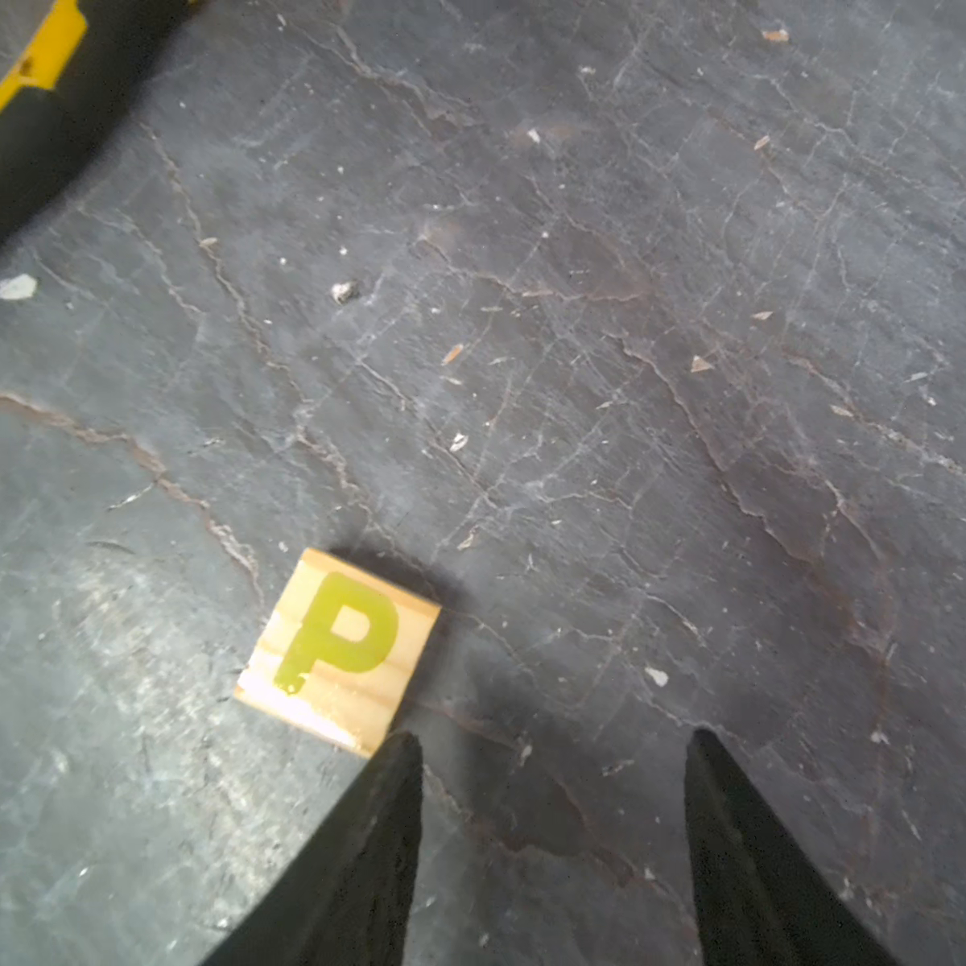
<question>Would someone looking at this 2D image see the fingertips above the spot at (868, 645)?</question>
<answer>no</answer>
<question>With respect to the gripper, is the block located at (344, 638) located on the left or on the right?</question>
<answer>left</answer>
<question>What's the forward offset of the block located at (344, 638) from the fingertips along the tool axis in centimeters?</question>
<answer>2.0cm</answer>
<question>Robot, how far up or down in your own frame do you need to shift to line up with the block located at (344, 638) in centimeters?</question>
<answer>1.1cm up</answer>
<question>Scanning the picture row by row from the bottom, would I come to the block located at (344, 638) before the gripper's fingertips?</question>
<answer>no</answer>
